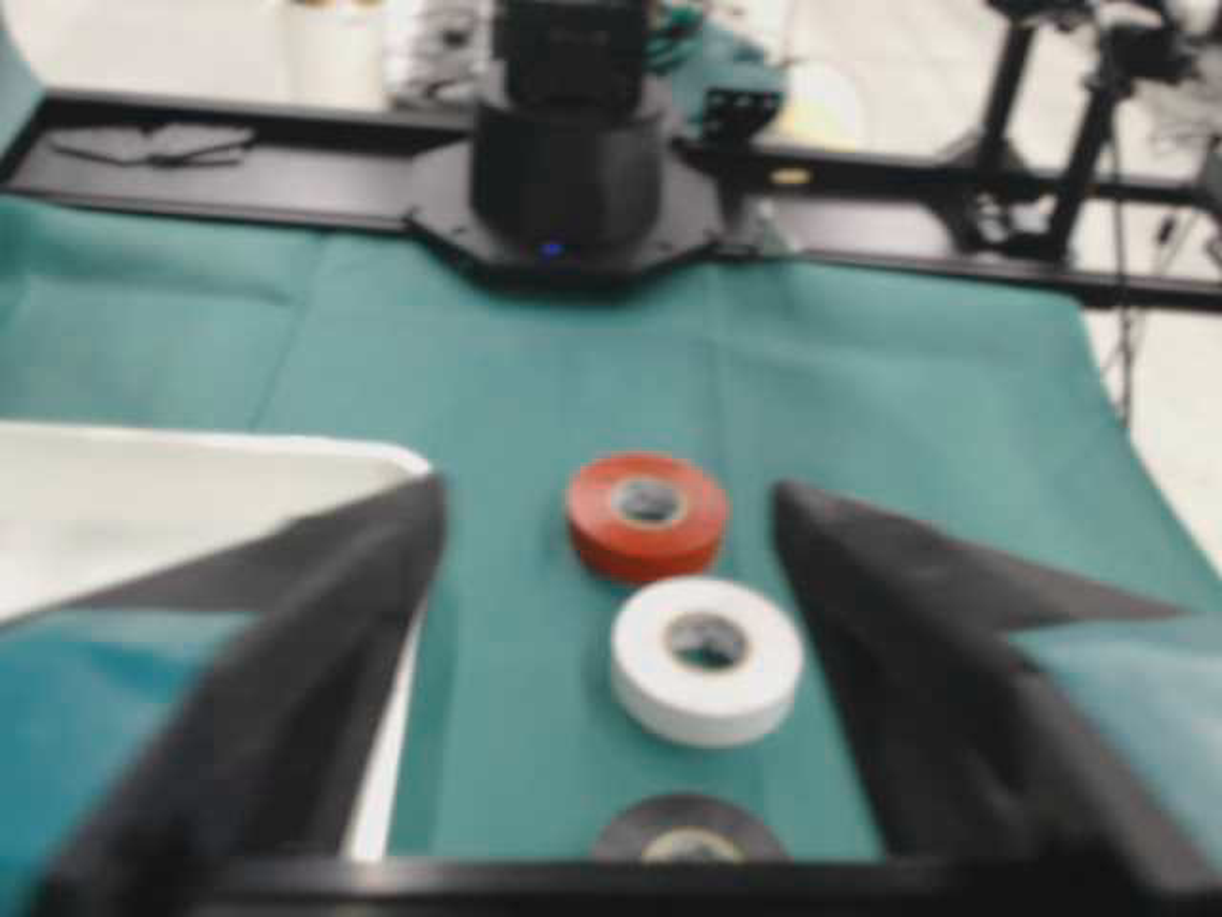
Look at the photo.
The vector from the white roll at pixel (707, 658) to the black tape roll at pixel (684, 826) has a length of 10 cm.
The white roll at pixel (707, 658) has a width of 7 cm.
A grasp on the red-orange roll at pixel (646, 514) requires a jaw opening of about 7 cm.
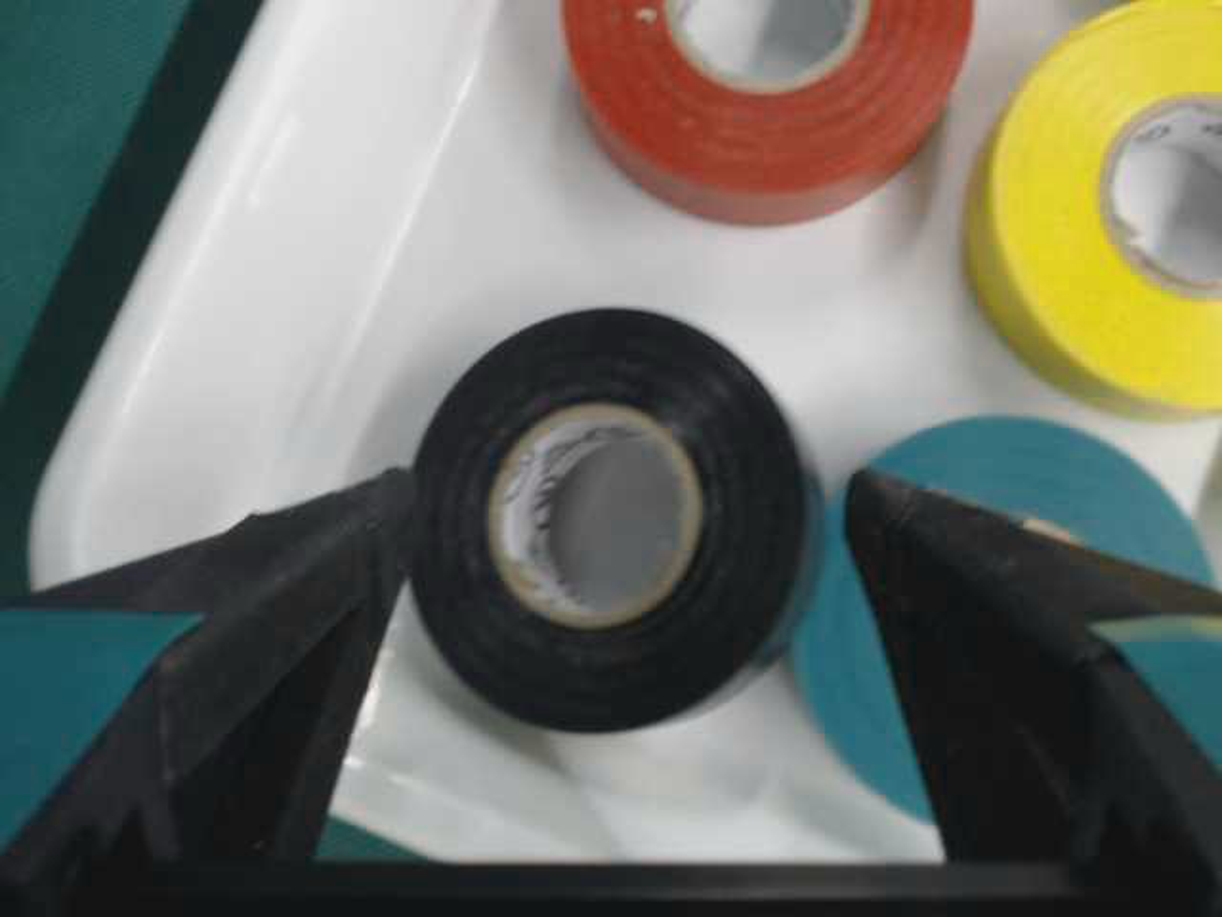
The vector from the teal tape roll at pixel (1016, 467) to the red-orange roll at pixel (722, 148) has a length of 7 cm.
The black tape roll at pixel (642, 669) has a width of 6 cm.
